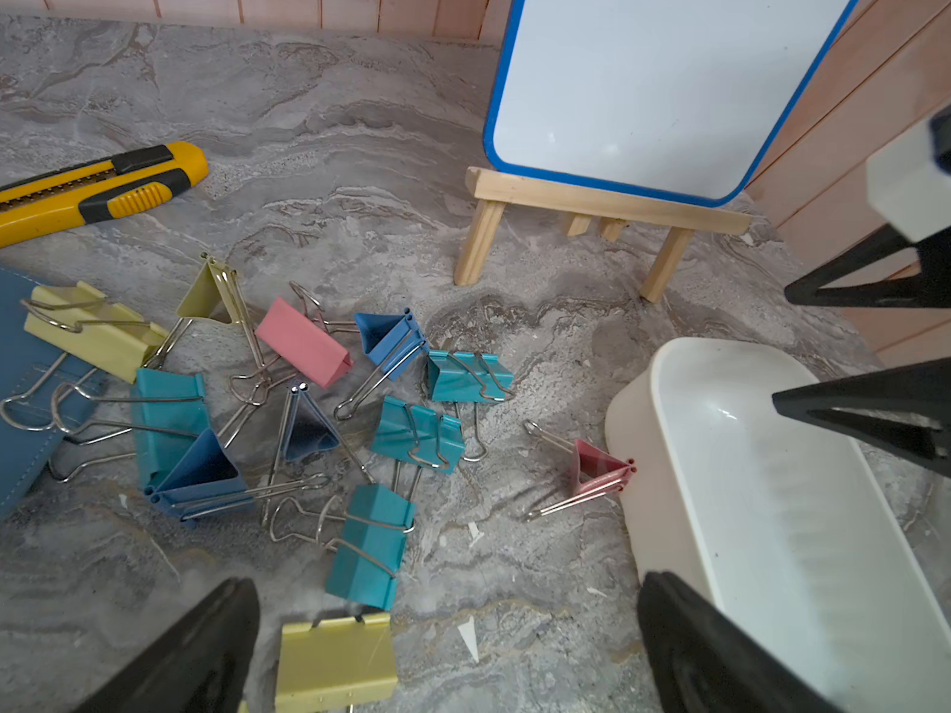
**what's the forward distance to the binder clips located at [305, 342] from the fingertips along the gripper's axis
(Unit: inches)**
5.6

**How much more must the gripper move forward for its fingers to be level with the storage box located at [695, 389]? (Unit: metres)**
0.212

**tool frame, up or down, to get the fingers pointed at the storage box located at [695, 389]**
down

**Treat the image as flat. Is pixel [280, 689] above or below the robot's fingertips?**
Below.

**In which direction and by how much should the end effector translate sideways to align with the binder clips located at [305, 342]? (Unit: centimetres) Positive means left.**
7.9

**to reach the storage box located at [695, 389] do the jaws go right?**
Yes.

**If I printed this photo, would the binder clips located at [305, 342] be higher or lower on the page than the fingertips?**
Higher.

